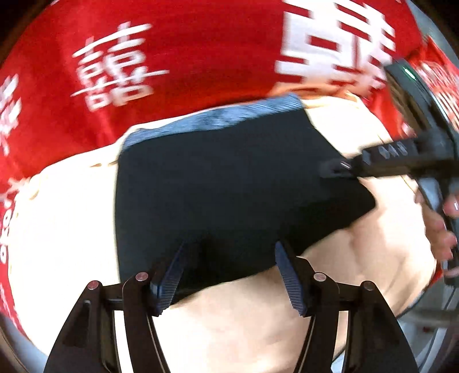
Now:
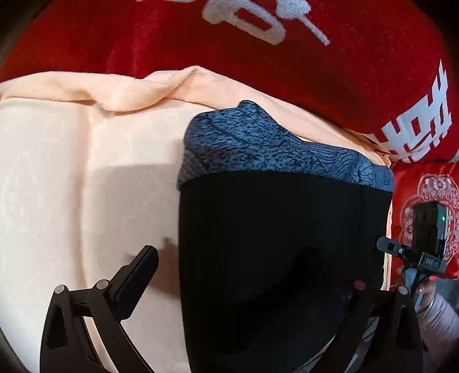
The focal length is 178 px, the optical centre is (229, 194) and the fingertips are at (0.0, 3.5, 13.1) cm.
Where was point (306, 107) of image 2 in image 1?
[215, 104]
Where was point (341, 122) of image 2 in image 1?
[252, 93]
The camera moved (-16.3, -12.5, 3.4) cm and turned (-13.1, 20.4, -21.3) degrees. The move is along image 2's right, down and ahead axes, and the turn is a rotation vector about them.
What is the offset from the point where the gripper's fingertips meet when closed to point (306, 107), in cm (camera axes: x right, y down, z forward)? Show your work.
Same point in image 1: (215, 104)
Lens distortion: too large to triangulate
Estimated depth ≈ 19.8 cm
Right of the camera ≈ 10.1 cm
Down from the camera ≈ -11.5 cm
Offset = (right, down, depth) − fingertips = (10.1, -11.5, 19.8) − (0.0, 3.5, 13.1) = (10.1, -15.0, 6.7) cm
Between the fingers? no
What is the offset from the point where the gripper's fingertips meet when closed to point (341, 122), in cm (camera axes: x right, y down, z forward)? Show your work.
Same point in image 1: (252, 93)
Lens distortion: too large to triangulate
Estimated depth ≈ 21.4 cm
Right of the camera ≈ 17.0 cm
Down from the camera ≈ -11.1 cm
Offset = (right, down, depth) − fingertips = (17.0, -11.1, 21.4) − (0.0, 3.5, 13.1) = (17.0, -14.6, 8.3) cm
Between the fingers? no
